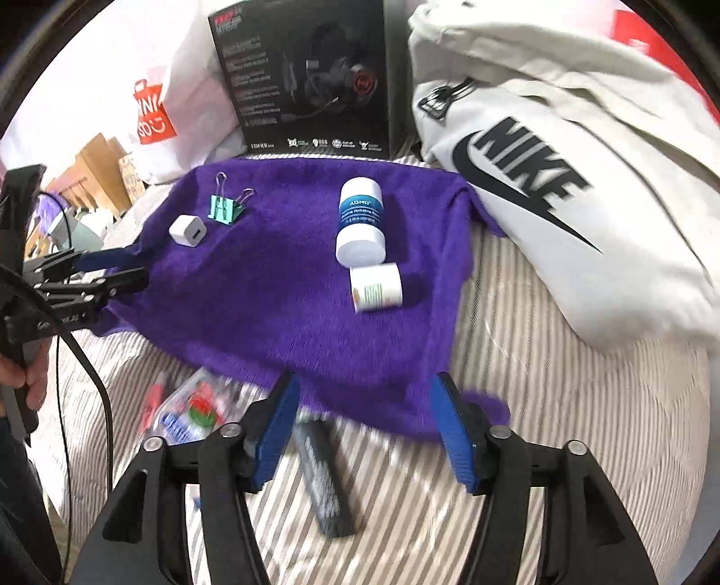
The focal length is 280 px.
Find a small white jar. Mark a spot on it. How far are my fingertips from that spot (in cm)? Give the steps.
Where the fingertips would meet: pixel (368, 382), depth ≈ 12.9 cm
Small white jar: pixel (376, 287), depth ≈ 17.2 cm
Ahead = object depth − fingertip depth = 17.2 − 12.9 = 4.3 cm
Right of the fingertips ≈ 0.5 cm
Down from the fingertips ≈ -4.8 cm
Straight-line distance = √(ahead² + right² + down²) = √(4.3² + 0.5² + (-4.8)²) = 6.5 cm
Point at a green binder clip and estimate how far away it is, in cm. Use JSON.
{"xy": [225, 208], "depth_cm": 24.7}
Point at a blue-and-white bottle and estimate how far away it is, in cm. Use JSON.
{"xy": [361, 223], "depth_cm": 18.8}
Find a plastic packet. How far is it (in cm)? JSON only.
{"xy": [189, 412], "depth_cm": 13.2}
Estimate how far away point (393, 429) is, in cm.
12.8
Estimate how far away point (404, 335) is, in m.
0.18
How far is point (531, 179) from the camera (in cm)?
14.8
